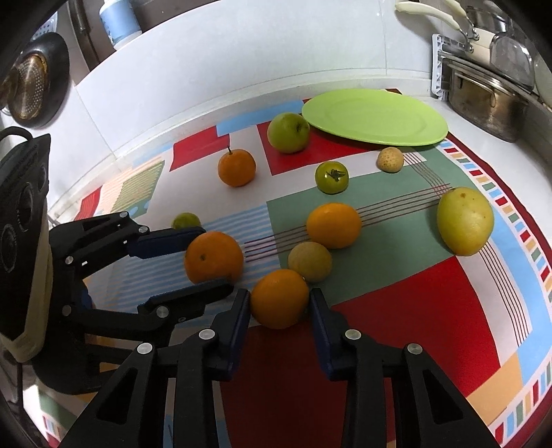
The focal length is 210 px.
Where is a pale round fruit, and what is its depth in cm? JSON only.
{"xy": [309, 261], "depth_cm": 12.7}
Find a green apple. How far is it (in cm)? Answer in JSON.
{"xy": [288, 132], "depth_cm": 20.9}
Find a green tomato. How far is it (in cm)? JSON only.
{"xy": [332, 176], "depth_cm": 16.9}
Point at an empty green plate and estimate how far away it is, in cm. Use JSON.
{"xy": [375, 116], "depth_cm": 25.6}
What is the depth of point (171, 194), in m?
0.247
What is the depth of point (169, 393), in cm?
10.5
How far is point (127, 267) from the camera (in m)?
0.187
